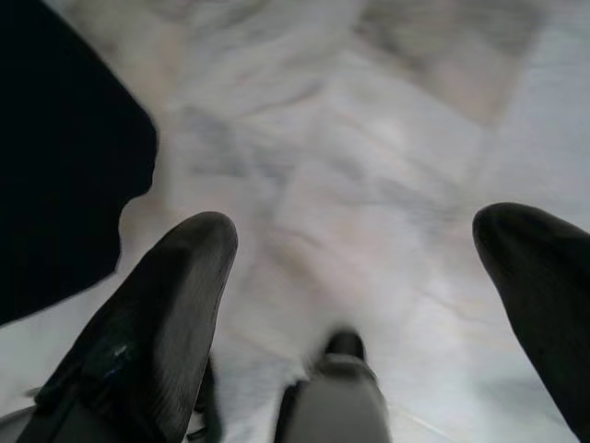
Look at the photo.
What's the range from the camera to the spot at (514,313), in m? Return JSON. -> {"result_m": 0.087}
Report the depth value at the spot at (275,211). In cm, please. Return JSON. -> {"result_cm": 66.5}
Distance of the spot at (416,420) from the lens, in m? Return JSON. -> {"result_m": 0.578}
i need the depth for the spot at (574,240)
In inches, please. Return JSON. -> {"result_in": 2.8}
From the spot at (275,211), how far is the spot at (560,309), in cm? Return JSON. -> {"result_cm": 60.3}
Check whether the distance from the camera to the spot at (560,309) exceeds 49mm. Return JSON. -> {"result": true}
